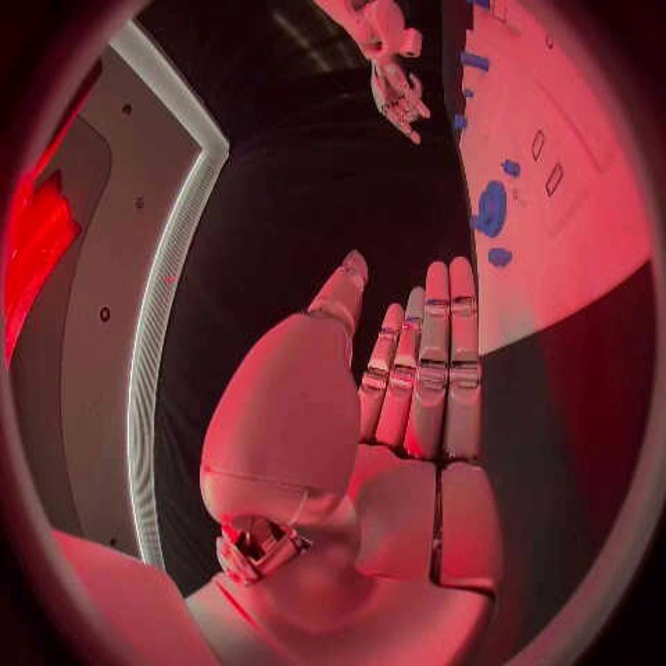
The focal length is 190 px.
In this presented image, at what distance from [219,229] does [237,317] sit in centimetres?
58.4

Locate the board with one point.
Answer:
(583,182)

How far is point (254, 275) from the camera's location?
0.802 metres

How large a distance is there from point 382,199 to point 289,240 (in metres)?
0.412

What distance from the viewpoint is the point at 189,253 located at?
109.3cm

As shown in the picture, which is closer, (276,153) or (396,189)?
(396,189)

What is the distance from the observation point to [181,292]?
3.383 ft

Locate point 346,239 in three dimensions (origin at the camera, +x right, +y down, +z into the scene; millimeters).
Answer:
(37, -288, 680)

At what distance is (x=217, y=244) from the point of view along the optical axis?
967 mm

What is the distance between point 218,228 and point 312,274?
81.6 centimetres

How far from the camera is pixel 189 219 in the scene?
1.102m

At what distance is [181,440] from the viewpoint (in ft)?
2.484

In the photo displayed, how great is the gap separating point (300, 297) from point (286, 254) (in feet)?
0.613

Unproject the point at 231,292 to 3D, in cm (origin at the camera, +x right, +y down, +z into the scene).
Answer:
(-51.7, -16.9, 84.0)

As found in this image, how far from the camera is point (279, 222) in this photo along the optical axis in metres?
0.816

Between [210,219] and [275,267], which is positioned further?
[210,219]

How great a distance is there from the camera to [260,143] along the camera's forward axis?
42.66 inches
